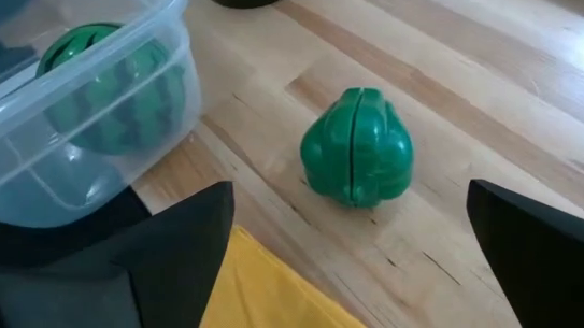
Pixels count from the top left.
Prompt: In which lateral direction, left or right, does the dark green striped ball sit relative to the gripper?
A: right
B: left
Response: B

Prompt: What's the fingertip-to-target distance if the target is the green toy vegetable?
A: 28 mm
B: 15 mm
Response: A

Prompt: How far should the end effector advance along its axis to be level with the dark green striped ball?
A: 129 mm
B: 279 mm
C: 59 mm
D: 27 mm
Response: D

